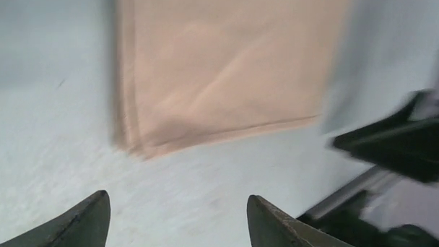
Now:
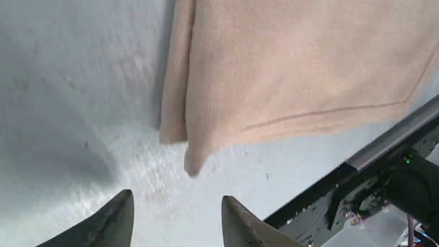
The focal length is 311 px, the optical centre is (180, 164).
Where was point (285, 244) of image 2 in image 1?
on the gripper
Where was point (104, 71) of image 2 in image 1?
[213, 134]
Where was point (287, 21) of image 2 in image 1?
[280, 122]
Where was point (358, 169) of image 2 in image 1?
[316, 218]
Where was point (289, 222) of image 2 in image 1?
out of view
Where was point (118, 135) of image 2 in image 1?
[209, 164]
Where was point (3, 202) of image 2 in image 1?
[162, 187]
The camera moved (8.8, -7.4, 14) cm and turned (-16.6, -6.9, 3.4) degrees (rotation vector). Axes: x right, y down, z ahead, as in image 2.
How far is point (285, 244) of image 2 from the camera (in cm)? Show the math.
In image 1: it moves with the camera, so can't triangulate
Depth by eye ≈ 8.7 cm
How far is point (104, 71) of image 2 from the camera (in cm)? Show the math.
In image 1: (213, 134)
Lens distortion: small
Without the rotation = (213, 134) rotated by (16.6, 6.9, -3.4) degrees = (251, 33)
Parallax in x = 251 − 104 = 147 px
Pixels from centre = 251 − 180 = 71 px
Depth = (focal length × move right − pixels from centre × move ahead) / parallax = (311 × 8.8 − 71 × 14) / 147 = (2736.8 − 994) / 147 = 1742.8 / 147 = 11.9 cm
